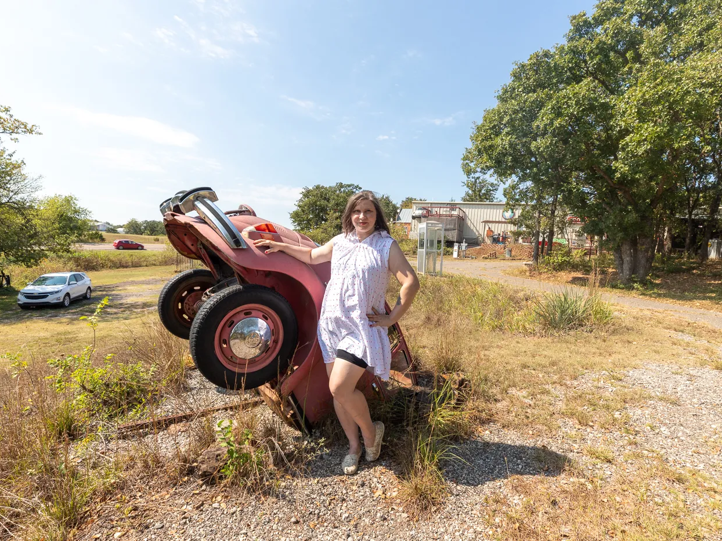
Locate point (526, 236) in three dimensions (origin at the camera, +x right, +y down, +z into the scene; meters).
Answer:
(12.53, -2.53, 26.66)

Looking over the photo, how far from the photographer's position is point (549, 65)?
1369cm

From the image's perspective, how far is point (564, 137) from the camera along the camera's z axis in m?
12.4

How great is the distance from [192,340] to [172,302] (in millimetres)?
1457

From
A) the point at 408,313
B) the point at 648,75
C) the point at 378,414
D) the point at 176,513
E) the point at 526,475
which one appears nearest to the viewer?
the point at 176,513

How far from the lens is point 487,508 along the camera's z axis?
208 cm

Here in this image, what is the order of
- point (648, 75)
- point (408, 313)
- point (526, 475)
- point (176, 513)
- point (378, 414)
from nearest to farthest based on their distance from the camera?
point (176, 513), point (526, 475), point (378, 414), point (408, 313), point (648, 75)

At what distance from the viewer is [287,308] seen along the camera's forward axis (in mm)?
2334

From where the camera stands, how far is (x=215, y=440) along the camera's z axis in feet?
8.20

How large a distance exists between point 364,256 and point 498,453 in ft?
5.98

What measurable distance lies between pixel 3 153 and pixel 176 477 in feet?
72.1

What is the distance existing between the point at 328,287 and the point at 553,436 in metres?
2.26

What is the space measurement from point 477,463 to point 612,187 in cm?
1472

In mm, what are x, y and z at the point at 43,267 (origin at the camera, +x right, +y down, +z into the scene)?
(-19636, -198, 22131)

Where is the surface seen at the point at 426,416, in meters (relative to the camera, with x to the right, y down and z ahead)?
(0.53, 1.18, 2.85)

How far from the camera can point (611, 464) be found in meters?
2.49

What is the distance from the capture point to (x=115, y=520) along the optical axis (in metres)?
1.94

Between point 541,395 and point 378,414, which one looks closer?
point 378,414

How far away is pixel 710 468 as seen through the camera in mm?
2477

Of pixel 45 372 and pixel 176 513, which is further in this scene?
pixel 45 372

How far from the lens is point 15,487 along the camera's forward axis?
2.01 meters

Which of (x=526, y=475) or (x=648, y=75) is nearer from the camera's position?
(x=526, y=475)

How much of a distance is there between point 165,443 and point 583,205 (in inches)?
623
